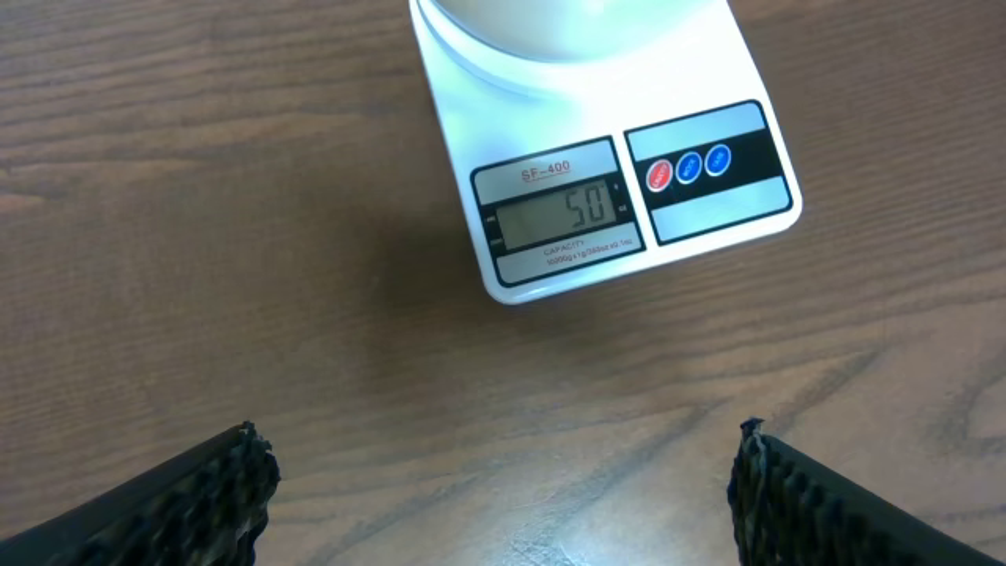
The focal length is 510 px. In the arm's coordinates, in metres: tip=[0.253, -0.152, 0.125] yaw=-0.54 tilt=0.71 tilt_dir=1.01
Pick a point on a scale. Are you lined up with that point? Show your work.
Scale: at (620, 158)
Going straight down, the gripper lands at: (497, 437)
Offset right in the picture ≈ 0.053 m
Offset up in the picture ≈ 0.122 m
Picture right, in the arm's axes = (cos(yaw), sin(yaw)) = (cos(-0.54), sin(-0.54)) = (0.858, -0.514)
Picture up, in the arm's axes = (-sin(yaw), cos(yaw)) = (0.514, 0.858)
Move = offset right × picture right + offset up × picture up = 0.053 × (0.858, -0.514) + 0.122 × (0.514, 0.858) = (0.108, 0.077) m
New position = tip + move = (0.253, -0.152) + (0.108, 0.077) = (0.361, -0.075) m
Distance to move = √(0.108² + 0.077²) = 0.133 m
Lined up (within 0.02 m)? 0.133 ≥ 0.02, so no
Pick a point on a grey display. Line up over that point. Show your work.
Grey display: at (574, 209)
Going straight down, the gripper lands at: (497, 437)
Offset right in the picture ≈ 0.032 m
Offset up in the picture ≈ 0.098 m
Picture right, in the arm's axes = (cos(yaw), sin(yaw)) = (cos(-0.54), sin(-0.54)) = (0.858, -0.514)
Picture up, in the arm's axes = (-sin(yaw), cos(yaw)) = (0.514, 0.858)
Move = offset right × picture right + offset up × picture up = 0.032 × (0.858, -0.514) + 0.098 × (0.514, 0.858) = (0.078, 0.068) m
New position = tip + move = (0.253, -0.152) + (0.078, 0.068) = (0.331, -0.084) m
Distance to move = √(0.078² + 0.068²) = 0.103 m
Already lined up (within 0.02 m)? 0.103 ≥ 0.02, so no
